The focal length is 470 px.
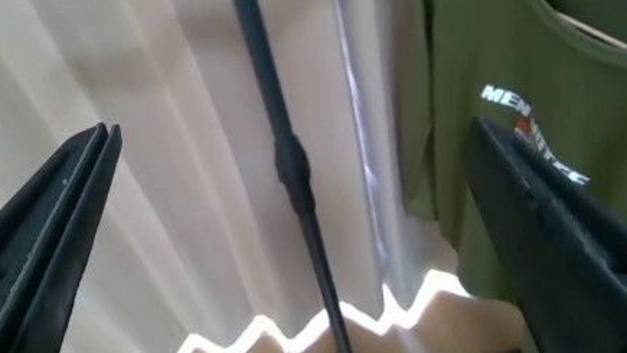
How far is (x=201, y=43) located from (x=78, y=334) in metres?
0.73

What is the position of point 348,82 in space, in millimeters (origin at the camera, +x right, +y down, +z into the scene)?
(48, -133, 665)

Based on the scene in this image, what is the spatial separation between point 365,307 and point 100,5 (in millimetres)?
856

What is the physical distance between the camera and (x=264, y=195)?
0.82 metres

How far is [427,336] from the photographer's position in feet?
3.75

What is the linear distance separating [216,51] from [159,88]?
0.10m

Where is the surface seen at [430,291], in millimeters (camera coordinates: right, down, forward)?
(280, 279, 1191)

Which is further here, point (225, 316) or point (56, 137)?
point (225, 316)

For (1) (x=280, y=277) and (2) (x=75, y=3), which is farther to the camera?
(1) (x=280, y=277)

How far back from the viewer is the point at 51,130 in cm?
62.1

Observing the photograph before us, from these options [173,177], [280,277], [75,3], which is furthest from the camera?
[280,277]

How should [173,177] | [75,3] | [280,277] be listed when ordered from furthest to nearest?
1. [280,277]
2. [173,177]
3. [75,3]

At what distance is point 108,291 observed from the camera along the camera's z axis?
88.9cm

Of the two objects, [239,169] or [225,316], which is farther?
[225,316]

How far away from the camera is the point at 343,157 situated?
78.0cm

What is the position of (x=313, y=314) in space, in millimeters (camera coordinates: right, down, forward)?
(-2, 321, 1110)

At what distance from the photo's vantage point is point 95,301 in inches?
35.43

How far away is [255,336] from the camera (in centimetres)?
112.5

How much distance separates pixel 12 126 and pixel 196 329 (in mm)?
634

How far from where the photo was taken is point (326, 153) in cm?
76.9

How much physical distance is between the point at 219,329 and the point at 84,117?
2.076 feet

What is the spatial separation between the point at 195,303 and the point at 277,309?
186 mm

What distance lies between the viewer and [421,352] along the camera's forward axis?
111.9cm
